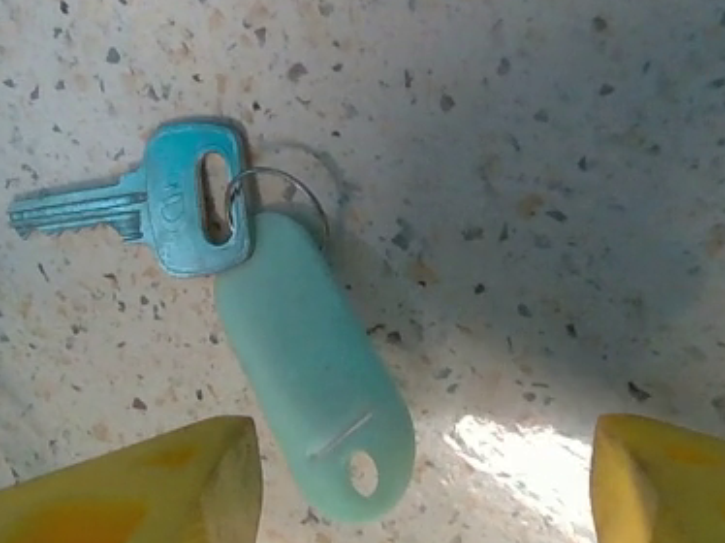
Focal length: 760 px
Distance from the jaw tips to the teal key at pixel [189, 198] along the approach axis? Roughly is fine. Answer: 4 centimeters
Give the two-axis move, ignoring depth, that centers the gripper on the teal key at pixel [189, 198]. Roughly is fine. Answer: left 4 centimeters, then up 1 centimeter
